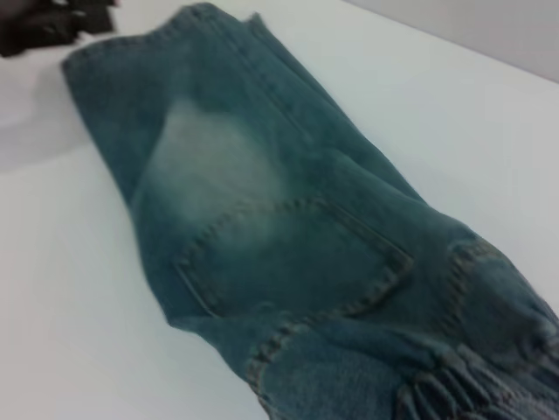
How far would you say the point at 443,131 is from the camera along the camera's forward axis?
43.0 cm

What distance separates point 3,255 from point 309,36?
0.33 metres

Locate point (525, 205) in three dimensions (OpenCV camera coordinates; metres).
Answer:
(0.173, -0.004, 0.386)

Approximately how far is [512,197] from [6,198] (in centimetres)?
39.1

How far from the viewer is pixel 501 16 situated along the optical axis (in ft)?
1.36

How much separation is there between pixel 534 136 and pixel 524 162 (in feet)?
0.09

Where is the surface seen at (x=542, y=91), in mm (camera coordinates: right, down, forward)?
(208, -97, 432)

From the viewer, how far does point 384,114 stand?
1.484 feet

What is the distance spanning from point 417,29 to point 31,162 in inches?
14.07

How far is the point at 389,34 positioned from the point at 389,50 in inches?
0.73

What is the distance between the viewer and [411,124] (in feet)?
1.44

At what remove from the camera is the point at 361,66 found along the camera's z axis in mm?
487

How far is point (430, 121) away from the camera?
43.8 cm

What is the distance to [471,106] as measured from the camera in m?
0.44

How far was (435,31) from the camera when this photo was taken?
18.50 inches

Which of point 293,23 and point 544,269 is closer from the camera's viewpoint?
point 544,269

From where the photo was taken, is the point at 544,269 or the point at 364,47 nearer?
the point at 544,269

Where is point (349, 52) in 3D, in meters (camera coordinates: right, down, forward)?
(0.061, -0.150, 0.500)

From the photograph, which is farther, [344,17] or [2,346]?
[344,17]

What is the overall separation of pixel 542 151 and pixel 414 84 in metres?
0.12

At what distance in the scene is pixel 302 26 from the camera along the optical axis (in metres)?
0.53
